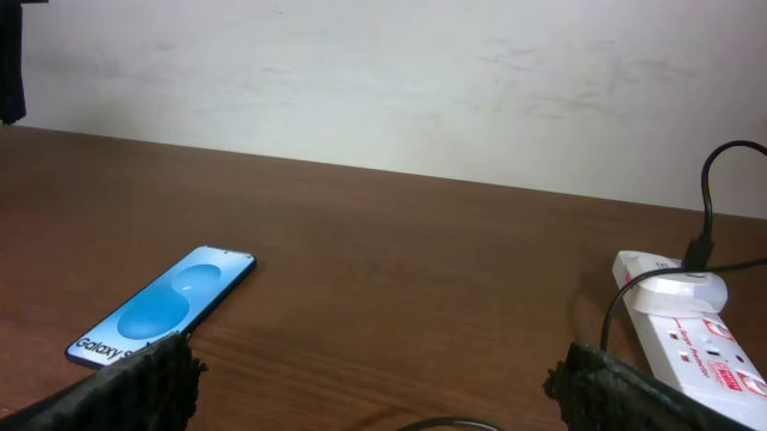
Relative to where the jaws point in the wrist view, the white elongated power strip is 5.6in down.
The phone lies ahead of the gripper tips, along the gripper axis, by 8.3in.
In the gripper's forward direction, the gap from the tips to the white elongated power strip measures 5.5in.
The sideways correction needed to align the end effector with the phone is 7.1in left.
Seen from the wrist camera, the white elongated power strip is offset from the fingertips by 9.1in right.
